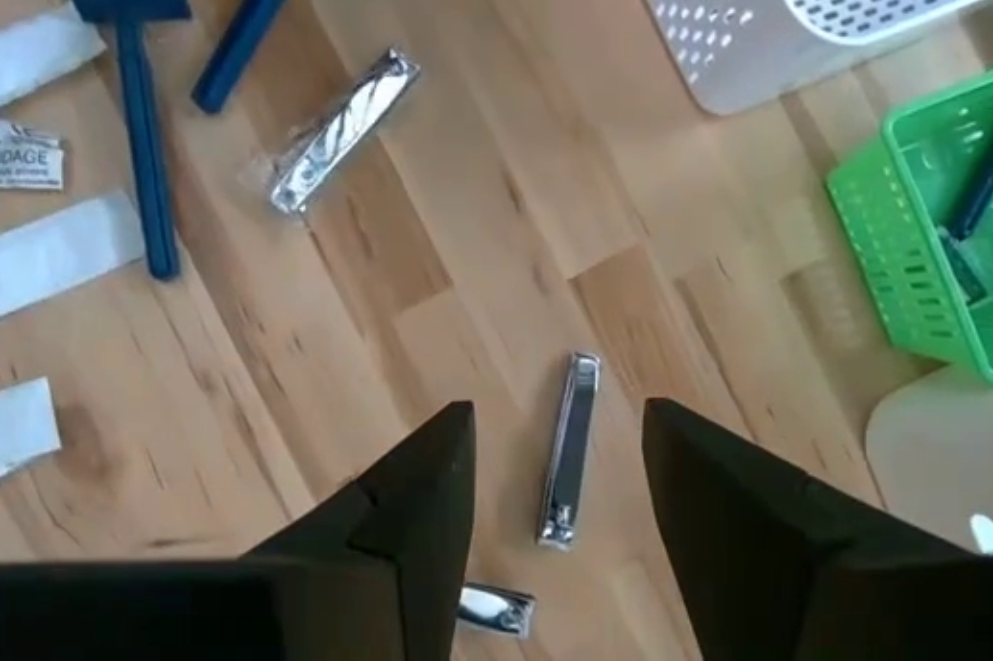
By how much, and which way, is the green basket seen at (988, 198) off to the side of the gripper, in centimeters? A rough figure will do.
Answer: Close to 22 cm right.
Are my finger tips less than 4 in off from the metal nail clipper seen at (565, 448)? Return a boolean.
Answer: false
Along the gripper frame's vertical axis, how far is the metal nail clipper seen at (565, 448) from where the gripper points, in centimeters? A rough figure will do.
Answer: The gripper should go 8 cm down.
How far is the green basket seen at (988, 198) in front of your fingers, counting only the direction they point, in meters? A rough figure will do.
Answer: Roughly 0.20 m ahead of the tips.
